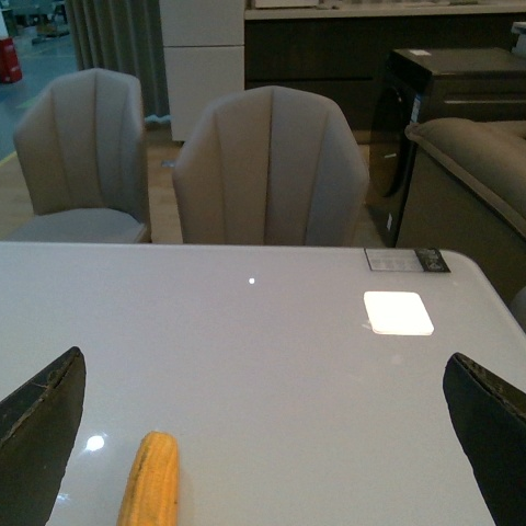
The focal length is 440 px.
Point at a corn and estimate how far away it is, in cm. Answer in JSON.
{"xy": [151, 495], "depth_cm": 35.2}
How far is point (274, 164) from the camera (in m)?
1.042
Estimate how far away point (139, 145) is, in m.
1.279
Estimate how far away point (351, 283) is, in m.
0.730
